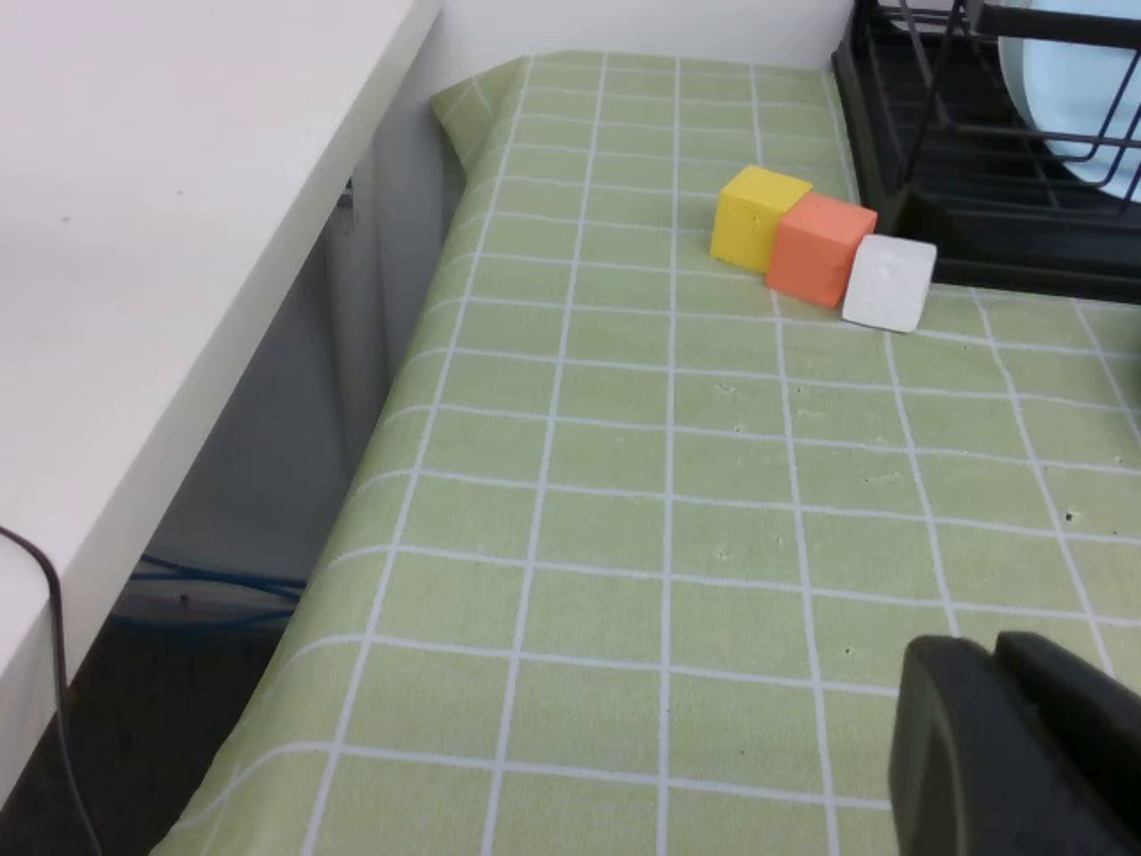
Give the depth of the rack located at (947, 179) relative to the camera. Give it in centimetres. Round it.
Looks like 55 centimetres.

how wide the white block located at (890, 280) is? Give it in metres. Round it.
About 0.03 metres.

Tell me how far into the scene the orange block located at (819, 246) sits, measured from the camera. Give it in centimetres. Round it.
Roughly 49 centimetres from the viewpoint.

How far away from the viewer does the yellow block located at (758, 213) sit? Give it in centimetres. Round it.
I'd estimate 51 centimetres.

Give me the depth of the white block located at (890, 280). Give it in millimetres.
480 millimetres or so.

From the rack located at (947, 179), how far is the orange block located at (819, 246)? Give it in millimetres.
It's about 105 millimetres.

